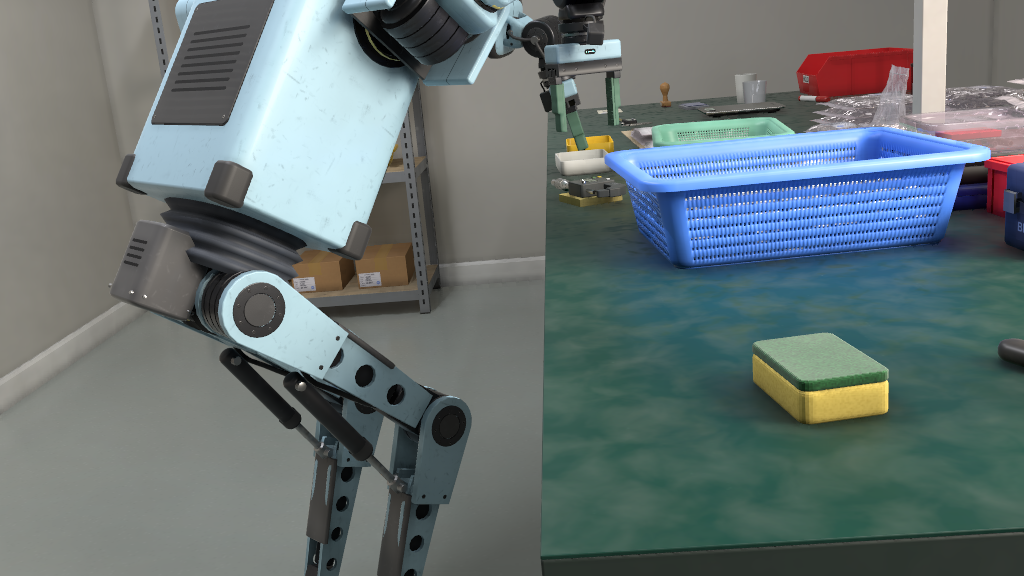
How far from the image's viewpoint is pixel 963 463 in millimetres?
593

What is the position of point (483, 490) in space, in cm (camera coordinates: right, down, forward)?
(-6.7, 47.7, 231.3)

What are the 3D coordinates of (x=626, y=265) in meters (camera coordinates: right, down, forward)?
(0.134, -0.026, 1.148)

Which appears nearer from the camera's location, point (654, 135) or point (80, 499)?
point (654, 135)

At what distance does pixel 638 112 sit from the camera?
9.976 feet

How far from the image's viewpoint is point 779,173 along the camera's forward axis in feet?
3.423

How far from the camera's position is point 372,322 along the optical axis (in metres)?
3.792

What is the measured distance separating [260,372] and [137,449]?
625 mm

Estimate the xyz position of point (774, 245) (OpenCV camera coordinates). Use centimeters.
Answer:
(29.3, -4.7, 109.8)

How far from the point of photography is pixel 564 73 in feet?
4.902

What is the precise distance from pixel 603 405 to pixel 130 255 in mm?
877

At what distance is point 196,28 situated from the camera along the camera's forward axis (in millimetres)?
1461

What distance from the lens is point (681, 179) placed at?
3.426 ft

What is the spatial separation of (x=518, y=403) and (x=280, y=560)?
3.094ft

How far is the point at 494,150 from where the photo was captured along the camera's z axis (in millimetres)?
4092

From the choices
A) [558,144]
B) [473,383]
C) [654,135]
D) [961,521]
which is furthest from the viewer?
[473,383]

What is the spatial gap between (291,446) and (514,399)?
25.44 inches

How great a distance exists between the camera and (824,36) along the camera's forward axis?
392.8 centimetres

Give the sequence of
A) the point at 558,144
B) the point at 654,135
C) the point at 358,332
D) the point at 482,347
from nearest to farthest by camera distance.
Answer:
1. the point at 654,135
2. the point at 558,144
3. the point at 482,347
4. the point at 358,332

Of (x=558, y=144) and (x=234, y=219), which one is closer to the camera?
(x=234, y=219)

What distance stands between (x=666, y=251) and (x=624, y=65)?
117.99 inches

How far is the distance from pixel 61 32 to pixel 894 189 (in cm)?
348.5

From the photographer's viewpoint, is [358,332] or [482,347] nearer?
[482,347]
